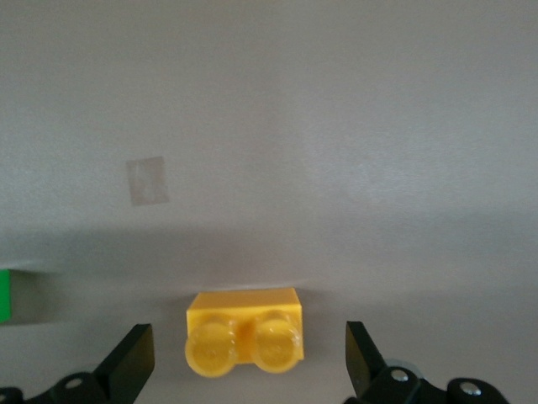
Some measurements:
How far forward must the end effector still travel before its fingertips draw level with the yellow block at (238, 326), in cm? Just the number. 1.1
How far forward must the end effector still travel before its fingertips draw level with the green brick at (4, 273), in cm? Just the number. 3.4
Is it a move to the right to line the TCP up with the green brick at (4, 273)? no
